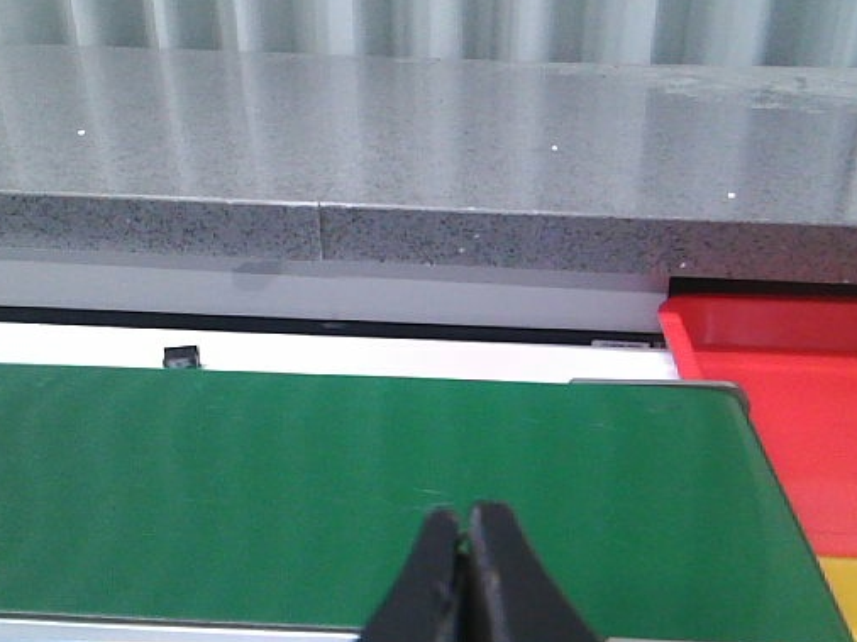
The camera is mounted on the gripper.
If the end effector travels 250 mm straight along where it's pointed, does it stop short of the green belt at (332, 466)? Yes or no?
No.

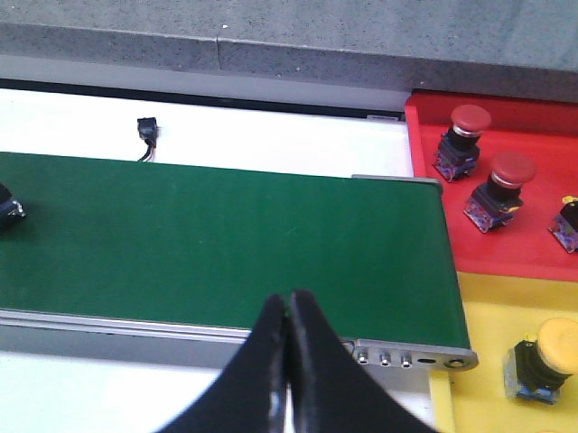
If the end effector travels 580 mm straight along where it's pointed, does it stop short of the red tray at (524, 244)? Yes or no?
No.

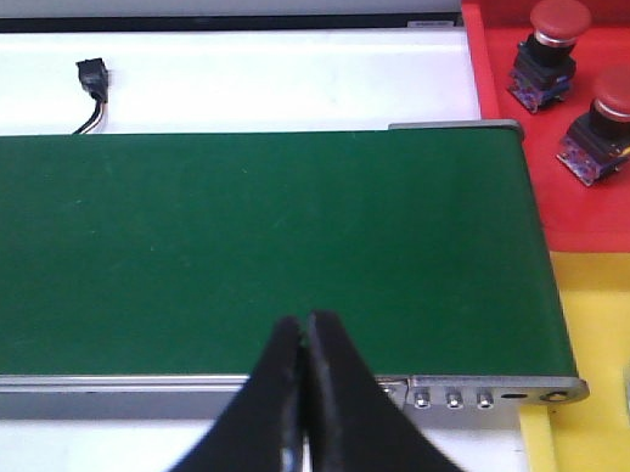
If the end effector travels 240 mm straight along where it's pointed, does it stop short of the yellow tray at (598, 408)? Yes or no?
No.

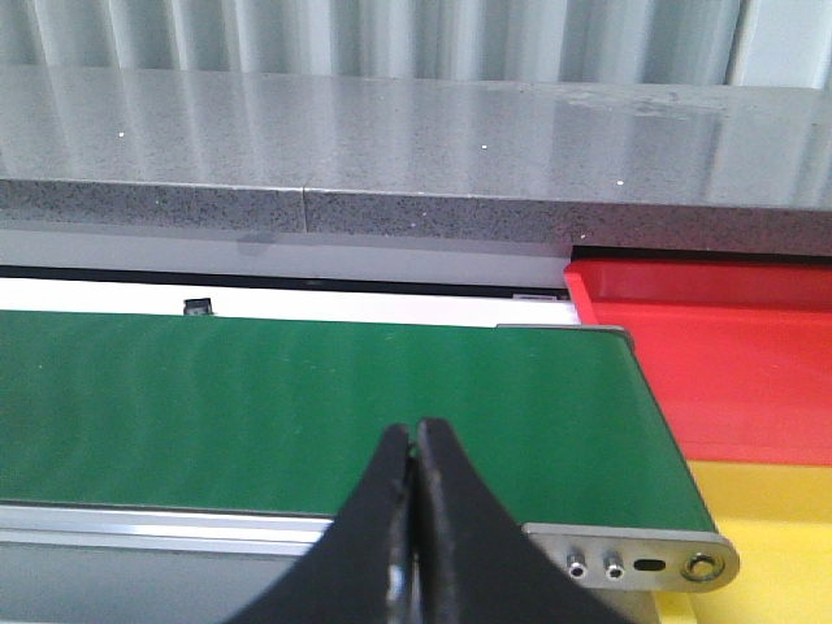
If the end effector travels 300 mm straight along where it's pointed, does it stop short of the yellow tray at (768, 520)? Yes or no?
No.

